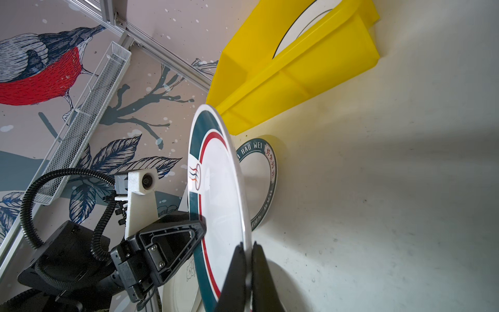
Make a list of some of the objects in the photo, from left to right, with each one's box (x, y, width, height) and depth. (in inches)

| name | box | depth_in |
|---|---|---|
| white metal mesh shelf | [34, 42, 97, 163] | 19.8 |
| yellow plastic bin | [207, 0, 173, 135] | 11.1 |

